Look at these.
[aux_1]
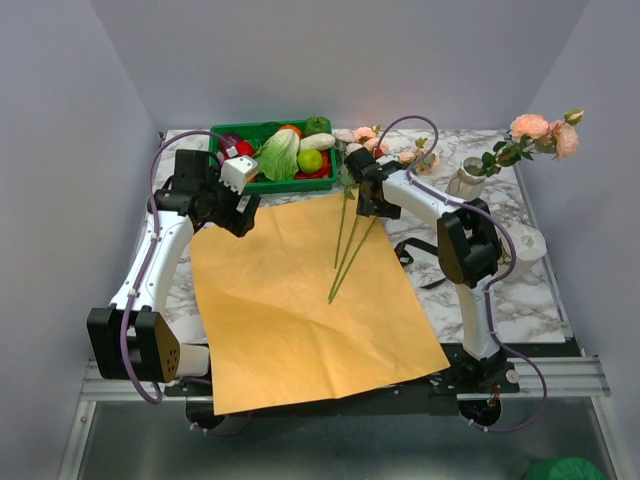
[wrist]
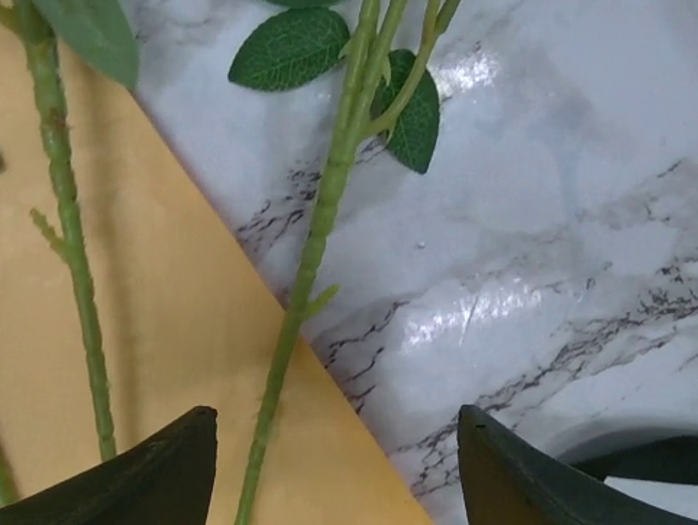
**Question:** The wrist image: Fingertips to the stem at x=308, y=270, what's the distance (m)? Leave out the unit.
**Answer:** 0.046

